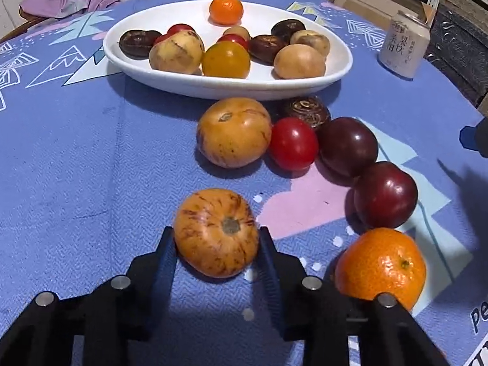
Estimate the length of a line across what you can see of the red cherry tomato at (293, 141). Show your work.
True size ~ 3.2 cm
Endpoints: (289, 170), (298, 118)
Size in the image = sqrt((298 - 289)**2 + (170 - 118)**2) = 53 px
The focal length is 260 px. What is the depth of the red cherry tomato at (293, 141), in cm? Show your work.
Depth = focal length * true size / size in the image = 260 * 3.2 / 53 = 15.7 cm
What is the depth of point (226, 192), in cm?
11.4
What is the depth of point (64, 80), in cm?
23.0
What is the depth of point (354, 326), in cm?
6.2
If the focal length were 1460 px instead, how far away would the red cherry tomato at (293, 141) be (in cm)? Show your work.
Depth = focal length * true size / size in the image = 1460 * 3.2 / 53 = 88.2 cm
